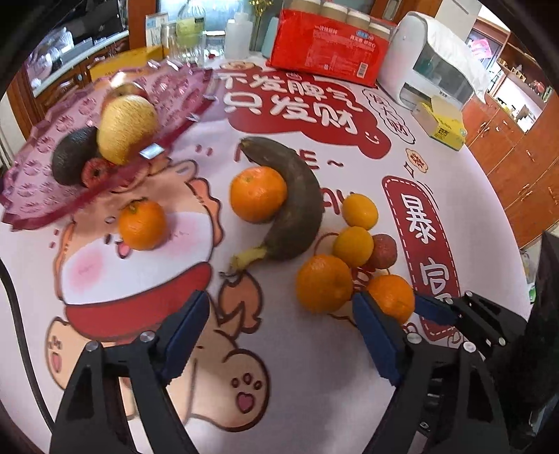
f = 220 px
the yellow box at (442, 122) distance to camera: 13 inches
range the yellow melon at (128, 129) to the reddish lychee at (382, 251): 9 inches
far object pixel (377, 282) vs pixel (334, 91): pixel (334, 91)
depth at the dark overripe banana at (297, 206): 6 inches
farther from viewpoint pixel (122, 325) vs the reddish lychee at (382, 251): the reddish lychee at (382, 251)
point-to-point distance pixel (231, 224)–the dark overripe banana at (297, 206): 2 inches
